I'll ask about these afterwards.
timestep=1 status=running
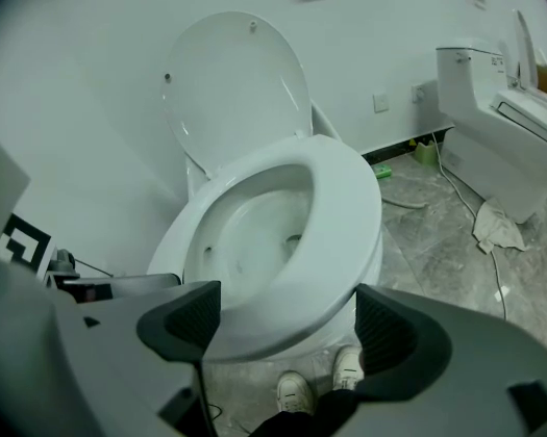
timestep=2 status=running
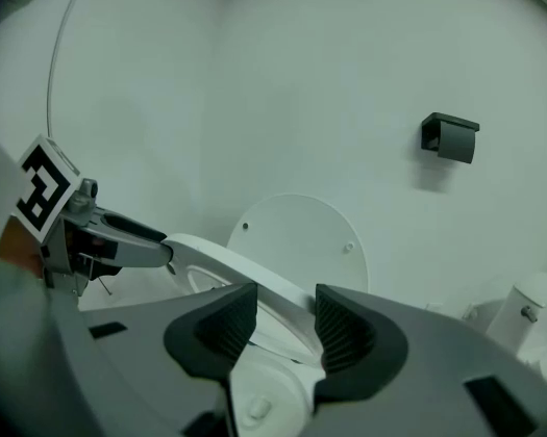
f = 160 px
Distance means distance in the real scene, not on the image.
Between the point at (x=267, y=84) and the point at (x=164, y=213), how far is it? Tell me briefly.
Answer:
Looks like 775 mm.
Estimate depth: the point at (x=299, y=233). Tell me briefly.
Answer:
Looks like 339 mm.
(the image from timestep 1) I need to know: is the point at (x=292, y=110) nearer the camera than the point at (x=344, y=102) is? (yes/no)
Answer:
Yes.
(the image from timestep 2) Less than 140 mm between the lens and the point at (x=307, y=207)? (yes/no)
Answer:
No.
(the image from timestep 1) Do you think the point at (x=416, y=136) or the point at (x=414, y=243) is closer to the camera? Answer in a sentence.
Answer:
The point at (x=414, y=243) is nearer.
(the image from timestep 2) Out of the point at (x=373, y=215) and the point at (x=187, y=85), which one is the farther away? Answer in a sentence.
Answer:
My answer is the point at (x=187, y=85).
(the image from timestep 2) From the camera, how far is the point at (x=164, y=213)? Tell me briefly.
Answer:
Roughly 713 mm from the viewpoint.
